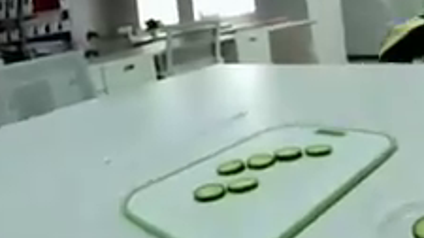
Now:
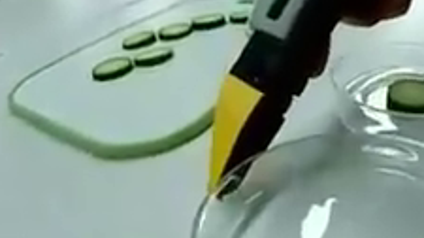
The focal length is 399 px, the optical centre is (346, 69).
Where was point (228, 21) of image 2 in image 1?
[305, 155]
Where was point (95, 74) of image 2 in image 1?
[196, 196]
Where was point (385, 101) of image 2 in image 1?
[412, 235]
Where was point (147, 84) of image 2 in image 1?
[238, 208]
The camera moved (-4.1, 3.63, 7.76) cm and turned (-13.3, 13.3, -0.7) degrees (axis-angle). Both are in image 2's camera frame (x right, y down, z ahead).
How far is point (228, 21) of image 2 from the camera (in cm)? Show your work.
Same point in image 1: (305, 155)
Lens distortion: small
With the camera's turn undone = (305, 155) rotated by (13.3, -13.3, 0.7) degrees = (208, 62)
Disparity in y = 62 − 21 = 41 px
Pixels from centre = 62 − 69 = -7 px
Depth = (focal length × move down − pixels from centre × move ahead) ÷ disparity = (399 × 3.63 − (-7) × 7.76) ÷ 41 = (1448.37 − (-54.32)) ÷ 41 = 1502.69 ÷ 41 = 36.7 cm
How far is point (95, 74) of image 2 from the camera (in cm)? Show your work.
Same point in image 1: (196, 196)
Lens distortion: too large to triangulate
Depth by eye ≈ 24.9 cm
